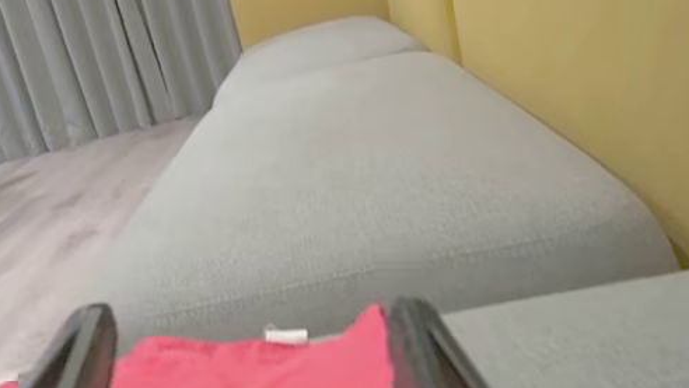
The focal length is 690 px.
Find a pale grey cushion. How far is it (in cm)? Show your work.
Location: (363, 186)
Edge pixels: (119, 237), (581, 154)
Size in pixels = √((581 - 119)² + (237 - 154)²) = 469 px
Physical size ≈ 49.5 cm
Depth = focal length × physical size / size in pixels = 690 × 49.5 / 469 = 72.8 cm
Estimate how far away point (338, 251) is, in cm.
60.4
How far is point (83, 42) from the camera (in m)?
3.610
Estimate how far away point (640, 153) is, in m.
0.660
